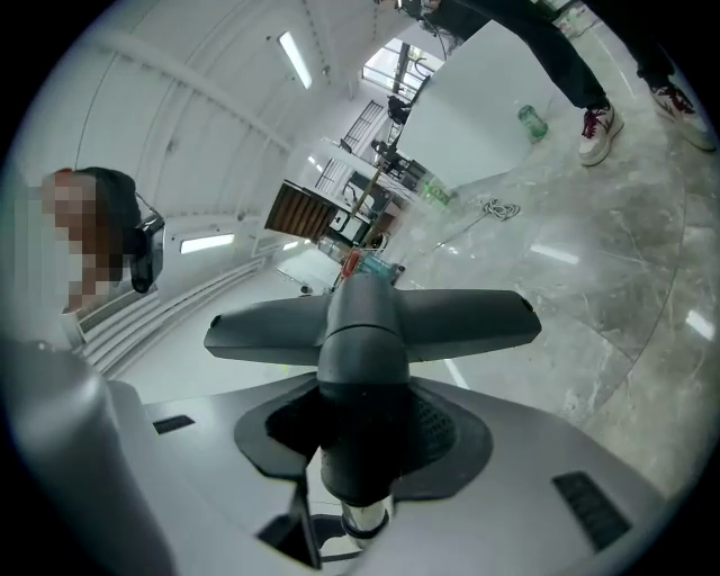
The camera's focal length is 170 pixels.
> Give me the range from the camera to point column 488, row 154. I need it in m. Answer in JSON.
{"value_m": 0.585}
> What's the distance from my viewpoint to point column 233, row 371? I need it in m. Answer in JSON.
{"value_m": 2.034}
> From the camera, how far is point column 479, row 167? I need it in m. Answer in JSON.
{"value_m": 0.719}
